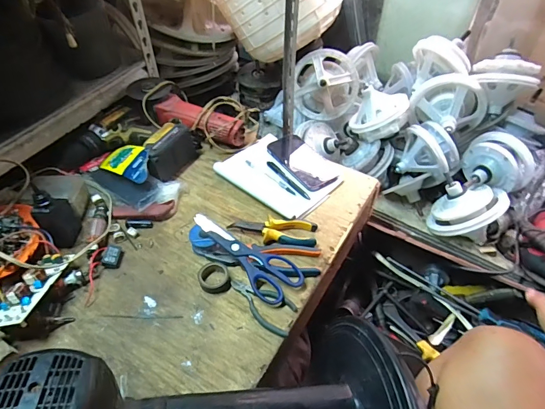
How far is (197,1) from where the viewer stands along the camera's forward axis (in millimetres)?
1017

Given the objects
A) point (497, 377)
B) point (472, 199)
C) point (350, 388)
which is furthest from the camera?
point (472, 199)

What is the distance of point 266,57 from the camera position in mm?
949

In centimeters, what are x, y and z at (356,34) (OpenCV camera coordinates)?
(23.4, -47.4, 105.3)

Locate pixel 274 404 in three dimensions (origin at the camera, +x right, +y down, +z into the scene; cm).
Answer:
(0.3, 24.0, 45.3)

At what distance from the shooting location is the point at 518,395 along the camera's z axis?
1.410ft

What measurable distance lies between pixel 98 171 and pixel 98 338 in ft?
1.165

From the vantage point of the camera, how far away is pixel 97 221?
661 mm

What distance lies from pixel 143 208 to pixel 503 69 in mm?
808

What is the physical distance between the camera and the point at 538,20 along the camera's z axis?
3.034 feet

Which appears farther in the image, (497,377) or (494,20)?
(494,20)

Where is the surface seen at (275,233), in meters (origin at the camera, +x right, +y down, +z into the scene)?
(0.005, 0.050, 0.657)

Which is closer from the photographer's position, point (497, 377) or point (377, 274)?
point (497, 377)

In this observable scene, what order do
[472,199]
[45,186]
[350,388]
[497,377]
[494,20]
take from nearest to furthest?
[497,377] → [350,388] → [45,186] → [472,199] → [494,20]

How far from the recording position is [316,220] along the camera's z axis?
0.706 meters

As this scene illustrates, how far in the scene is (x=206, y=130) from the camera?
0.811 m

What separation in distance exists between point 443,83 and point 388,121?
0.144 meters

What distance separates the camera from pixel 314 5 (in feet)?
2.762

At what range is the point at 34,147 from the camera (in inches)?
29.52

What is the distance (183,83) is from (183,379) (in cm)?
81.6

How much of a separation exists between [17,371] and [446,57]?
3.152ft

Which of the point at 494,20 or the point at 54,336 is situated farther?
the point at 494,20

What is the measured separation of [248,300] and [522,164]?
25.82 inches
